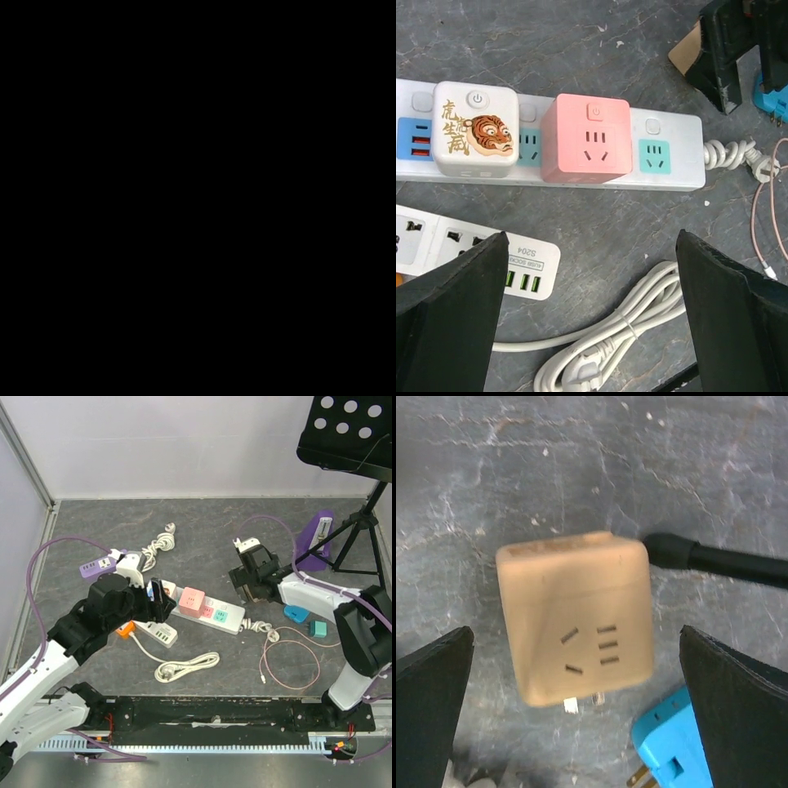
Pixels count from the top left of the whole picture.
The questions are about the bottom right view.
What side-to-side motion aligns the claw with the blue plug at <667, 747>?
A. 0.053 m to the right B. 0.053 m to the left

A.

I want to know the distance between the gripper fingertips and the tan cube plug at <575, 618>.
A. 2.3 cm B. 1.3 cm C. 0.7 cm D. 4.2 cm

A.

